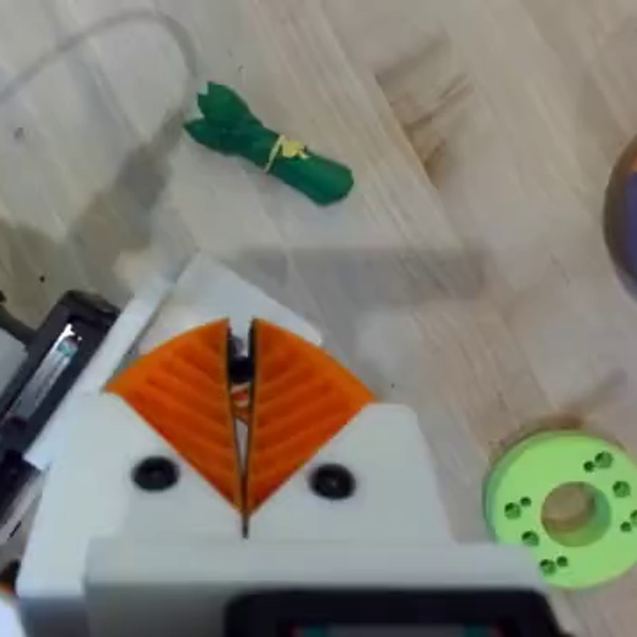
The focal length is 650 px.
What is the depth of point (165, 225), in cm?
38.9
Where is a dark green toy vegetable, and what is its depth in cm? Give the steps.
Location: (269, 145)
Edge pixels: (197, 105), (350, 190)
Size in the image = √((350 − 197)² + (190 − 105)²) = 175 px
Real size ≈ 9.7 cm
Depth = focal length × real size ÷ size in the image = 650 × 9.7 ÷ 175 = 36.0 cm
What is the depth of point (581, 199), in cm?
37.2
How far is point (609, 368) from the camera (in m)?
0.377
